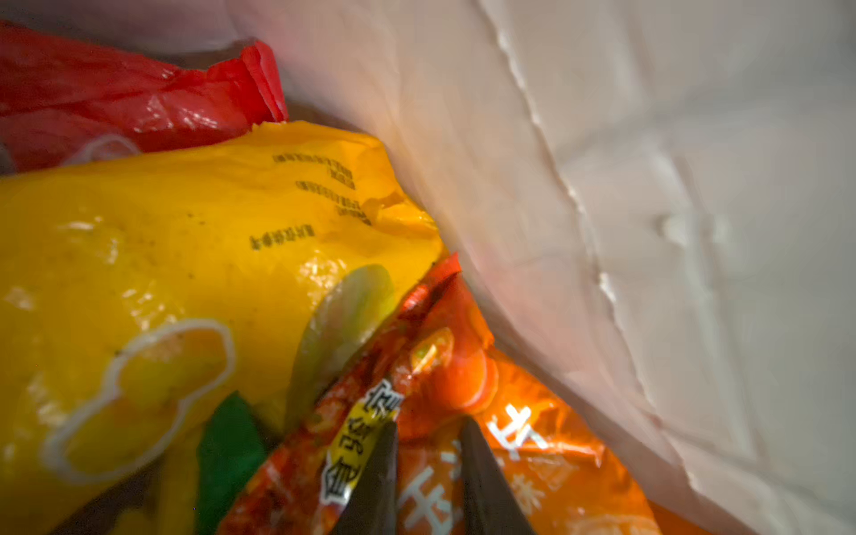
How much more must the gripper move forward for its fingers to be level with the red packet at (116, 92), in cm?
=> 5.4 centimeters
Is the red-printed packet at (297, 462) less than 5.9 centimeters away from the gripper tips or not?
=> Yep
What's the left-right separation from the fingertips to the red packet at (116, 92), in cm?
=> 10.3 centimeters to the left
For the yellow packet at (185, 254), what's the left/right correction for the gripper, in cm?
=> 5.4 centimeters to the left
Say the depth of the yellow packet at (185, 254). [cm]
=> 6.8 centimeters
